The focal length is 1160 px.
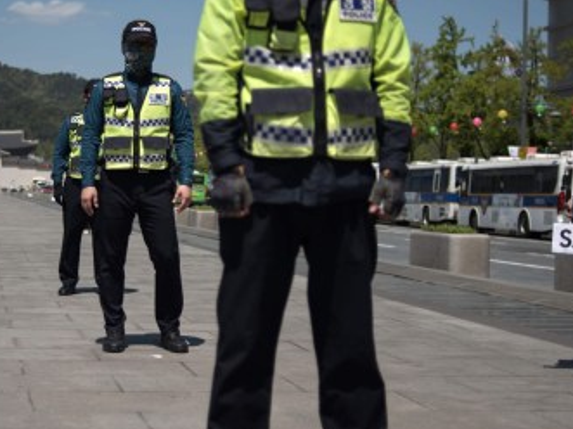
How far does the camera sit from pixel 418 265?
56.4 ft

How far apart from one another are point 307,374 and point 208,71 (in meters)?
3.35

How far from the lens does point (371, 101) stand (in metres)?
3.75

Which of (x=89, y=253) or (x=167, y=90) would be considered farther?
(x=89, y=253)

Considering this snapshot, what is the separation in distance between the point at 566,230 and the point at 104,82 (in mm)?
3135

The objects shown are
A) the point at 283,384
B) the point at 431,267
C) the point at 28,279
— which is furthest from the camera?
the point at 431,267

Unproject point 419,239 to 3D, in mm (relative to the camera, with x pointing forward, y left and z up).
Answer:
(16806, -1894, -356)

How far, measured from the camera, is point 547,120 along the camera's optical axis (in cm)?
5039

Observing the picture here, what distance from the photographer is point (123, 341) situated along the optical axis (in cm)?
742

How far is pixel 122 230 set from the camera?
757 cm

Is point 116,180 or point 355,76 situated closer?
point 355,76

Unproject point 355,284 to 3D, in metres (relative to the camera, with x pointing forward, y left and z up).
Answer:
(3.81, -0.22, -0.23)

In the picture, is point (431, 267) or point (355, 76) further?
point (431, 267)

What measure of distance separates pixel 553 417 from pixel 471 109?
164 feet

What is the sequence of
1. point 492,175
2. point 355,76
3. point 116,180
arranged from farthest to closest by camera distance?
point 492,175
point 116,180
point 355,76

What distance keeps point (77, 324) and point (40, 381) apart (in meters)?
2.72

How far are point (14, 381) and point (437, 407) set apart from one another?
2207 mm

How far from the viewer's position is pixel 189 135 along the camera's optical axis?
7.87 meters

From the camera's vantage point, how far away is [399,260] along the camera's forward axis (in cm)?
2078

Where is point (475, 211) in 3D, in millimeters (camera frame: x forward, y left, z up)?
(41671, -6631, 102)

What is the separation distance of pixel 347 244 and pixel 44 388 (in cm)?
272

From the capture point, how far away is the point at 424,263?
664 inches

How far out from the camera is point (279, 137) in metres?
3.65
